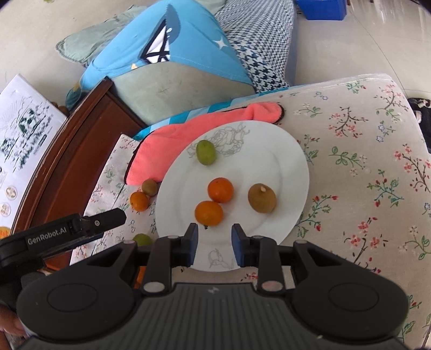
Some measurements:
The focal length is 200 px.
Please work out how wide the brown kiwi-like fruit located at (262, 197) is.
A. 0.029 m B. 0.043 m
A

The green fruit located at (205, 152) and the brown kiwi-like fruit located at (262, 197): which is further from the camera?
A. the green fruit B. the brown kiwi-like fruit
A

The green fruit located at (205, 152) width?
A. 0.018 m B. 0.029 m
B

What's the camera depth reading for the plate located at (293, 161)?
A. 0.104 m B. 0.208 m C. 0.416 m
B

